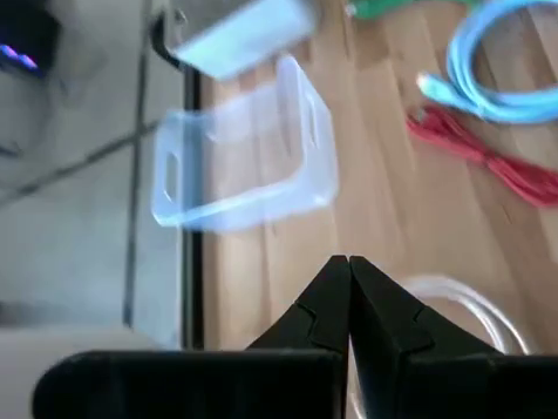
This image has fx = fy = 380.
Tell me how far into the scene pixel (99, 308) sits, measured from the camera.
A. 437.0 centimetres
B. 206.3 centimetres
B.
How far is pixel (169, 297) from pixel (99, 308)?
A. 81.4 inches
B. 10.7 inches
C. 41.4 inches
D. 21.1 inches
D.
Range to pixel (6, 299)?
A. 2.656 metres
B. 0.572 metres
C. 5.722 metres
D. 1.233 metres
A.
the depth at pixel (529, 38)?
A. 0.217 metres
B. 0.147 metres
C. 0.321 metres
C.
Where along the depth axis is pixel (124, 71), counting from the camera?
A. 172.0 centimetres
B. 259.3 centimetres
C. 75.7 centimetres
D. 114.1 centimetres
B.
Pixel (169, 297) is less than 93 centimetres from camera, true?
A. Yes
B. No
B.
